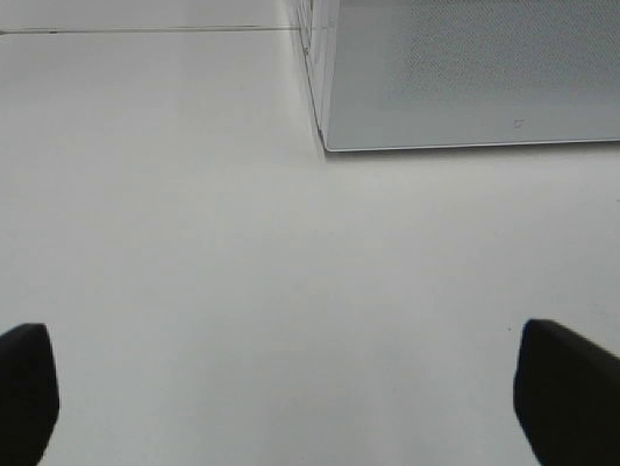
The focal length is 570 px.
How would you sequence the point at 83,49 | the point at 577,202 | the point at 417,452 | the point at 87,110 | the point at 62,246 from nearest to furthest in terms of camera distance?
the point at 417,452
the point at 62,246
the point at 577,202
the point at 87,110
the point at 83,49

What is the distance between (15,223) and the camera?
47.2 cm

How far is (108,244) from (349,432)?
0.785 ft

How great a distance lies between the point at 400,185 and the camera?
0.509 meters

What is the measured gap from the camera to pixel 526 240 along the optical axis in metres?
0.472

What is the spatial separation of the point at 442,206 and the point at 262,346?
201 mm

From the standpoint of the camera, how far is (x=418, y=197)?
0.501 m

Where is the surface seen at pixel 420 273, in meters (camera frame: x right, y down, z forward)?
(0.085, 0.031, 0.450)

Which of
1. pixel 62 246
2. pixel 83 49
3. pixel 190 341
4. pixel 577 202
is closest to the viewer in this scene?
pixel 190 341

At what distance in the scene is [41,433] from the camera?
0.113 m

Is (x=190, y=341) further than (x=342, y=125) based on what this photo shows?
No

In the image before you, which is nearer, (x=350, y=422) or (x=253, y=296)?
(x=350, y=422)

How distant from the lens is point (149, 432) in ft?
1.177

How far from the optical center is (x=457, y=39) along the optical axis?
44.1cm

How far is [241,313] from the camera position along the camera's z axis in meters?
0.419

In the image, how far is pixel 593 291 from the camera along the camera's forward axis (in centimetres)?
44.1

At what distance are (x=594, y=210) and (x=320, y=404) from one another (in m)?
0.293

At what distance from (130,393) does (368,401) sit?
0.506ft

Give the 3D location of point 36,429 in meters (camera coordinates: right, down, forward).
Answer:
(-0.053, 0.038, 0.111)

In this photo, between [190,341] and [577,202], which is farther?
[577,202]

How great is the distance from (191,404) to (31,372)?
27.7cm

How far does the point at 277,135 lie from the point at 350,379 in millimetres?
262

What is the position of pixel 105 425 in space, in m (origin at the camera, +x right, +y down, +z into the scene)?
(-0.128, 0.120, 0.360)
